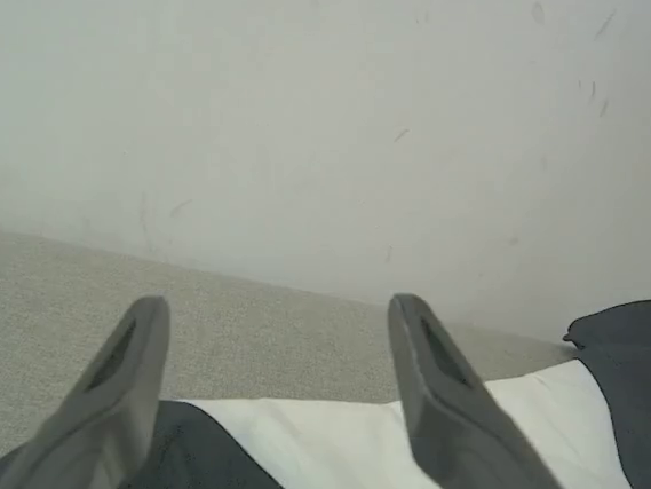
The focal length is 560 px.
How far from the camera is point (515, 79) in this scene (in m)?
0.528

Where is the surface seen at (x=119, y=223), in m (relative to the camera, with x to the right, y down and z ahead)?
(-0.216, -0.021, 0.580)

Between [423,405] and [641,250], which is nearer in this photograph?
[423,405]

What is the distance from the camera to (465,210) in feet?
1.946

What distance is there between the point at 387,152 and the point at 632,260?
30.7 cm

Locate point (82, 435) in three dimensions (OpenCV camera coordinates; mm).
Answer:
(-31, 24, 71)

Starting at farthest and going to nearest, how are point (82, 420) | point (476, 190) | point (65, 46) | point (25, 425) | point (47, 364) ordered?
point (476, 190), point (65, 46), point (47, 364), point (25, 425), point (82, 420)

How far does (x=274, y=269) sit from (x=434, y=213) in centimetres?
18.1

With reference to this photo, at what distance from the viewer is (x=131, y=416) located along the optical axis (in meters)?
0.078

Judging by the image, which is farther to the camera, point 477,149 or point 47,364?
point 477,149

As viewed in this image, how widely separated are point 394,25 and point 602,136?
0.776 ft

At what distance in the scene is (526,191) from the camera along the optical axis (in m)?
0.586

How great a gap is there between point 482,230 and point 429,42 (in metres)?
0.206

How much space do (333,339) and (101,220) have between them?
1.033ft

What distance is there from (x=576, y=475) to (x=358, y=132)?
348 mm

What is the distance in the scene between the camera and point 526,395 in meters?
0.352

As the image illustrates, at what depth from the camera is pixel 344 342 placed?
396 mm

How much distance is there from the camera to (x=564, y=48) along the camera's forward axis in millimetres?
517

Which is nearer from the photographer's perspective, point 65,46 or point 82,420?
point 82,420

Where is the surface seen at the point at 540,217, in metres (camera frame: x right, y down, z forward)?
(0.225, -0.029, 0.602)

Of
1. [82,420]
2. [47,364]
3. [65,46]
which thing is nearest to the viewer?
[82,420]

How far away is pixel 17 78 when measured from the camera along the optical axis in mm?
504

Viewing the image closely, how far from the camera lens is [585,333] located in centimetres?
50.4
